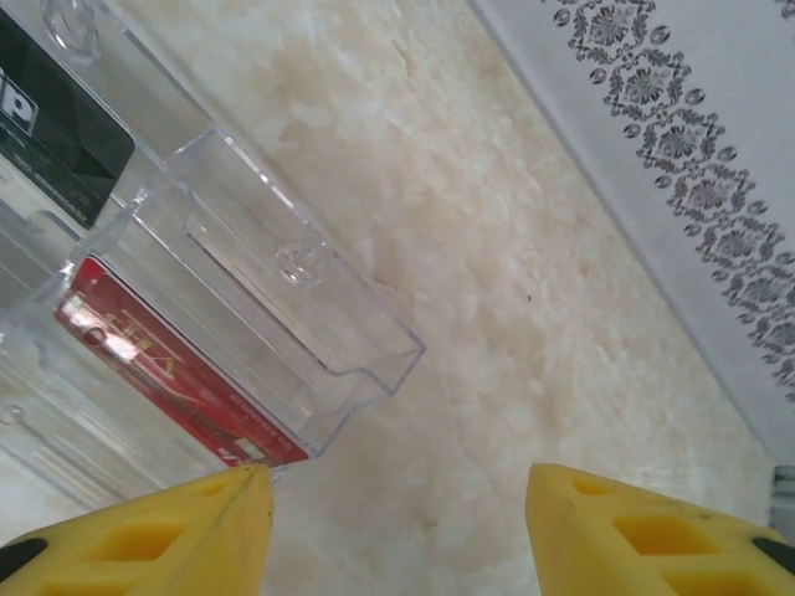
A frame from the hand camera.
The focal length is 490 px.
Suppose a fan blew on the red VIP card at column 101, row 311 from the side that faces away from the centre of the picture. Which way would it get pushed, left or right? right
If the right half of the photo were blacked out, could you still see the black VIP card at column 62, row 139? yes
